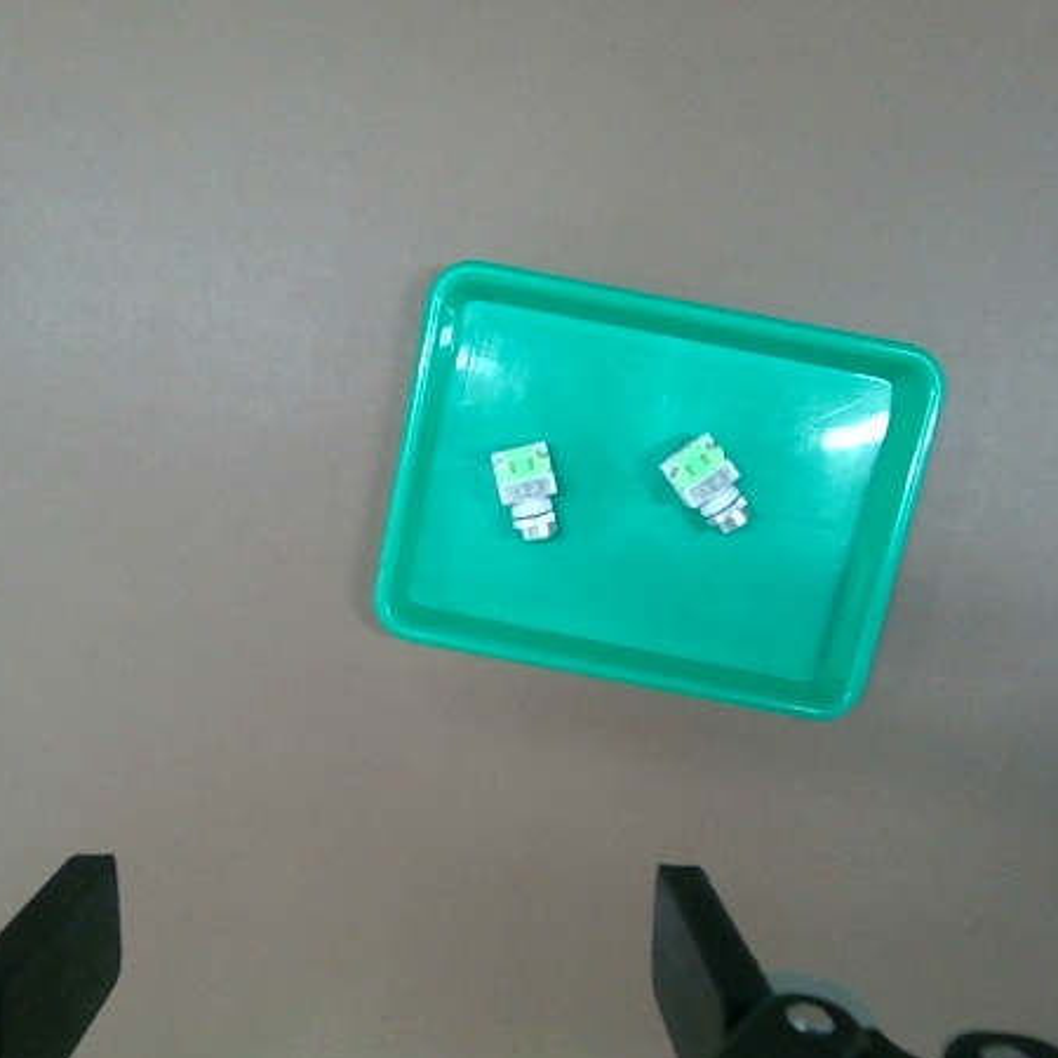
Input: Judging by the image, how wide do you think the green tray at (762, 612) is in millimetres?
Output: 335 mm.
